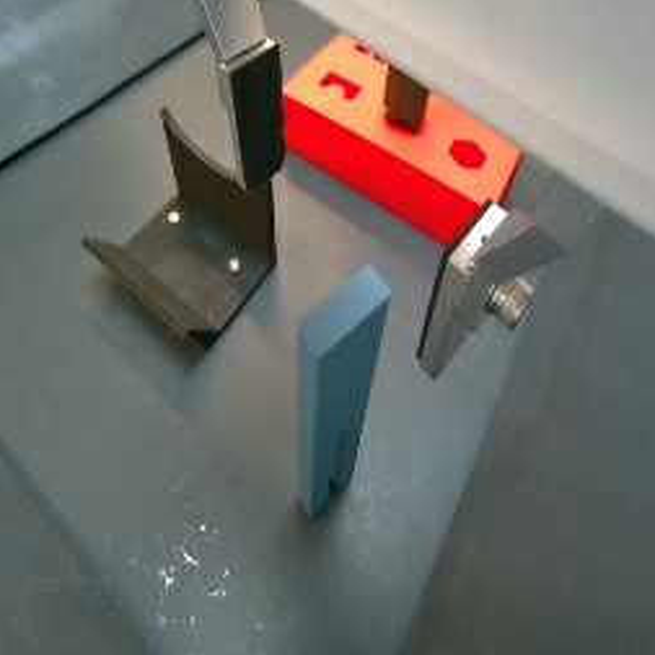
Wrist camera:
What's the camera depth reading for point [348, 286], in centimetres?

16.9

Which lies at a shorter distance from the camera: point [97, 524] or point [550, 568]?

point [550, 568]

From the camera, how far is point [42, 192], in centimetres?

40.0

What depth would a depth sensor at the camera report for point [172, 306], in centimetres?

31.2

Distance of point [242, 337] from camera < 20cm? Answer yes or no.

no

